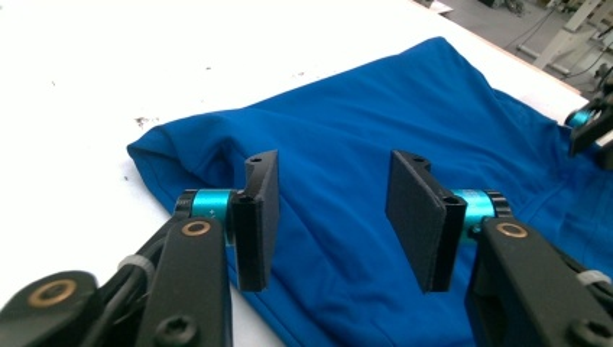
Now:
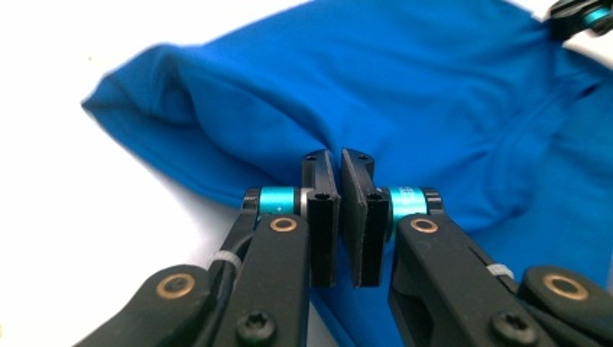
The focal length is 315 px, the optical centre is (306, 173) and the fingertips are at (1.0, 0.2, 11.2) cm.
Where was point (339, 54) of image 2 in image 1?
[356, 122]
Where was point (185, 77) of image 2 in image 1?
[232, 150]
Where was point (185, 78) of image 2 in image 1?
[232, 151]
